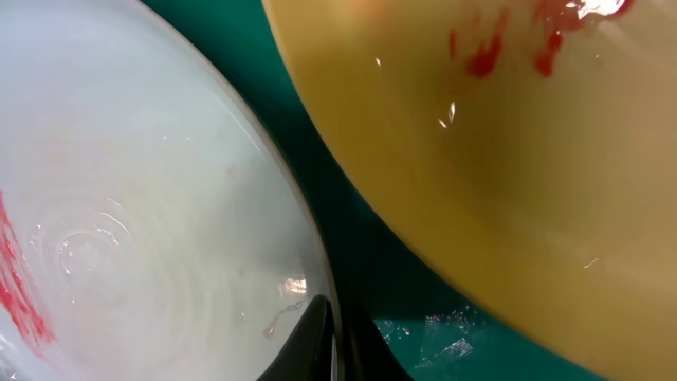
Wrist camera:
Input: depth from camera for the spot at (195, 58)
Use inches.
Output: About 3.5 in from the camera.
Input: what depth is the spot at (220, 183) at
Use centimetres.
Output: Somewhere near 9.6 cm.
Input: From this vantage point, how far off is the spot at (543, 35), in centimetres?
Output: Its depth is about 6.6 cm.
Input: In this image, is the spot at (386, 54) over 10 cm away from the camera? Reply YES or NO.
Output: NO
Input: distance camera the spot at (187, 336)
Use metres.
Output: Roughly 0.113 m from the viewpoint.
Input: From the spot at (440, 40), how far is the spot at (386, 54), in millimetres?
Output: Somewhere around 11 mm.
